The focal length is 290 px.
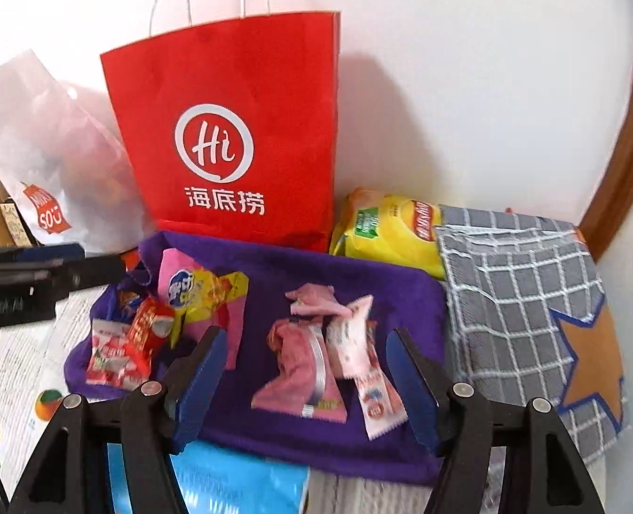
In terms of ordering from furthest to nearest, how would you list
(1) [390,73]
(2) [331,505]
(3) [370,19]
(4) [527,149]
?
(4) [527,149] > (1) [390,73] > (3) [370,19] > (2) [331,505]

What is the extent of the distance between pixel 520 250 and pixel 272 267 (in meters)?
0.311

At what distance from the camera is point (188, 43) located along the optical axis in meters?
0.170

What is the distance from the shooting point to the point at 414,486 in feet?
0.591

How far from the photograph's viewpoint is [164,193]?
298mm

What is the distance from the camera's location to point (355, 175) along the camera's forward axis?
1.255 ft

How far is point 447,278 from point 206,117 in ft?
0.893

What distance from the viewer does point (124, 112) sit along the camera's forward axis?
0.219 metres

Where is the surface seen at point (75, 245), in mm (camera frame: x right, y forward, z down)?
(-184, 166, -9)

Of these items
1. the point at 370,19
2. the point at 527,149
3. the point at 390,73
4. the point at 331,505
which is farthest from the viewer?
the point at 527,149

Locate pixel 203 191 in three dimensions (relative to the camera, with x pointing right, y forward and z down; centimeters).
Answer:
(-12.1, 28.9, -7.0)

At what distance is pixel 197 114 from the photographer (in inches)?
8.75

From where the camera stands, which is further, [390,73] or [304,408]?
[390,73]

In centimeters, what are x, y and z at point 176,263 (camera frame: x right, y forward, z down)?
(-13.8, 26.3, 0.7)

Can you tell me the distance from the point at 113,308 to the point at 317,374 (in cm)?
22.3

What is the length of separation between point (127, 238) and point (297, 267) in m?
0.244

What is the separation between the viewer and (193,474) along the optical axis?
140 mm

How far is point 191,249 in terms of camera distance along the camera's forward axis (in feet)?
1.091

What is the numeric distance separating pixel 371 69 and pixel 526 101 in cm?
21.2

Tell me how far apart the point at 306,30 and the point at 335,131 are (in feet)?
0.298

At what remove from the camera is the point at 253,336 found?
0.912 feet

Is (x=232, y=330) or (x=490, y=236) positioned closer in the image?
(x=232, y=330)

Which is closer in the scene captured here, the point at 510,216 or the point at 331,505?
the point at 331,505
